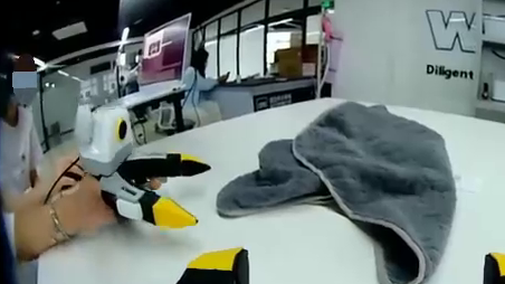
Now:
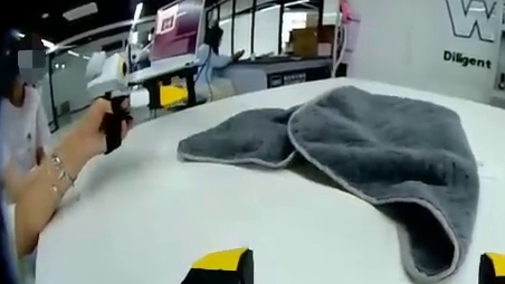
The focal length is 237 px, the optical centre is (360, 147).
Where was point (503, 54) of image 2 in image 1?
[485, 63]
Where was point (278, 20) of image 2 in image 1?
[263, 41]
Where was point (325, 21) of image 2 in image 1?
[309, 41]
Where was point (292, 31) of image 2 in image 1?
[276, 52]
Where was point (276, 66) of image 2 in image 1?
[262, 88]
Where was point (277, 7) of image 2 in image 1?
[261, 27]
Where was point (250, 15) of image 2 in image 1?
[235, 36]
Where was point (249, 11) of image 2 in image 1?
[234, 32]
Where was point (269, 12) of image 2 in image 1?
[254, 33]
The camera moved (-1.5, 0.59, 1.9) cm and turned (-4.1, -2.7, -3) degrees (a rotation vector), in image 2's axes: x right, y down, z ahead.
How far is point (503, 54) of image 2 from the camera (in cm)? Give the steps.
Match in image 1: (485, 63)
Lens distortion: too large to triangulate
Depth by eye ≈ 196.1 cm
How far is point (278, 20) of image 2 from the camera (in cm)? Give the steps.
Match in image 1: (263, 41)
Lens distortion: too large to triangulate
Depth by eye ≈ 394.0 cm
